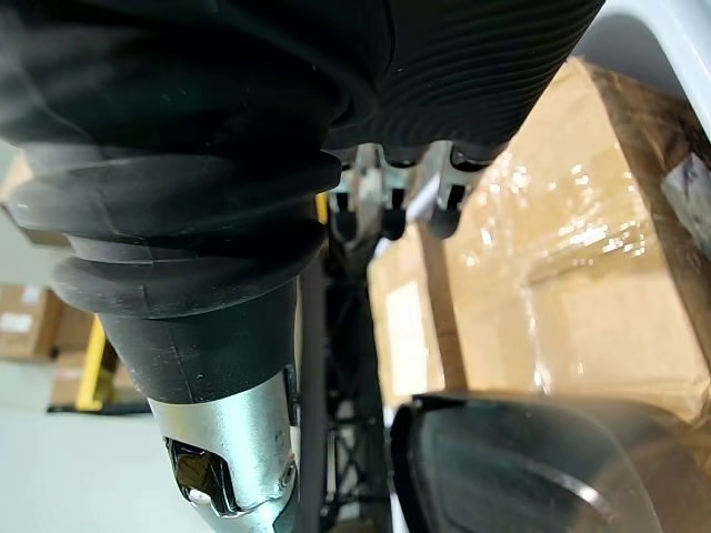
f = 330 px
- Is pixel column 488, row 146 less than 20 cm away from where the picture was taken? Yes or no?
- yes
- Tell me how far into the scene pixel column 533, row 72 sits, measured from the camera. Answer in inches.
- 2.9 in from the camera.
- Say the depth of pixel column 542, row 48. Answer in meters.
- Pixel column 542, row 48 sits about 0.067 m away.
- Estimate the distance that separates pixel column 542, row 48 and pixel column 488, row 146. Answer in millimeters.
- ~34 mm
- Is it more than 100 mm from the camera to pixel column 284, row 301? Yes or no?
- no
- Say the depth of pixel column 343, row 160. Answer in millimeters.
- 120 mm from the camera.
